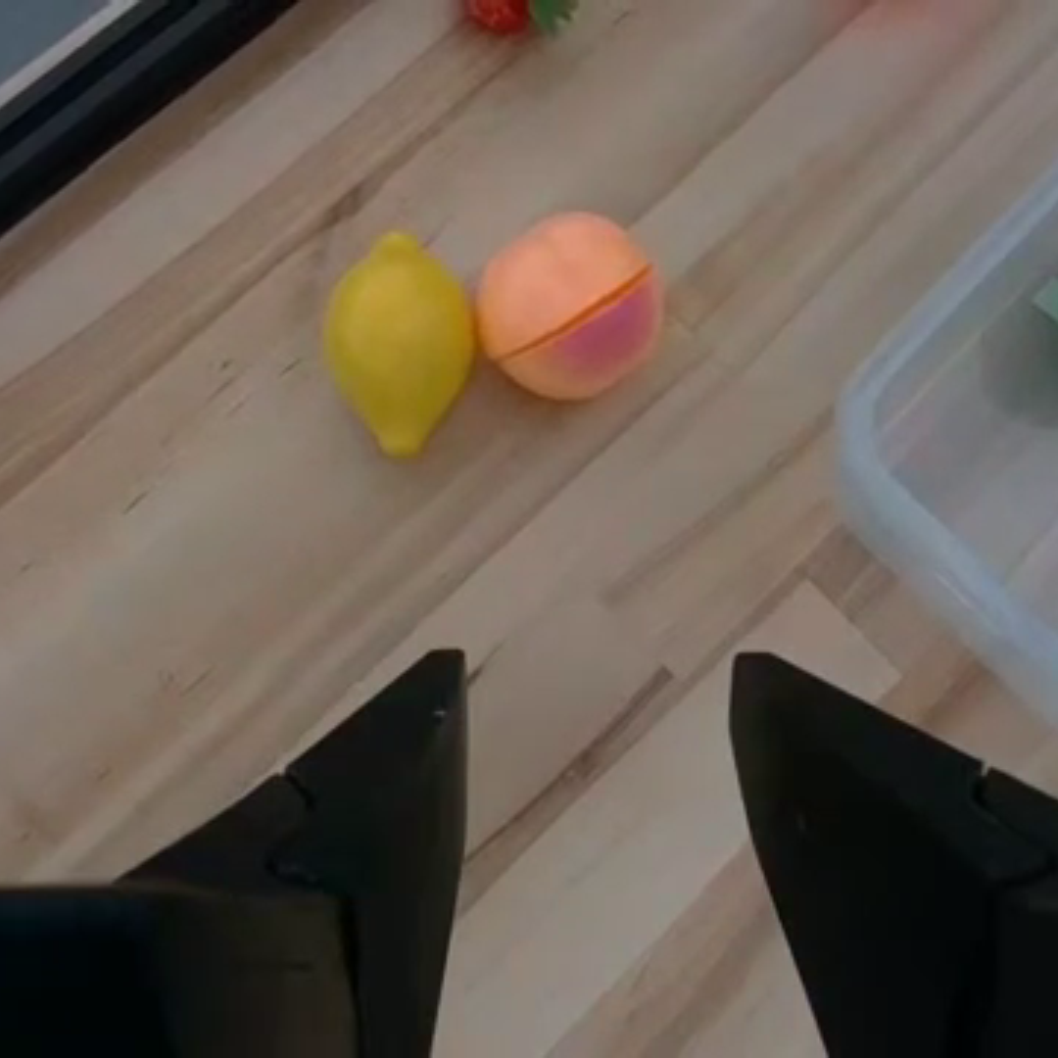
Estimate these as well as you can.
the orange-pink round toy fruit real width: 5.0 cm
the lemon at 398,327 width estimate: 4.4 cm
depth to the orange-pink round toy fruit: 25.9 cm
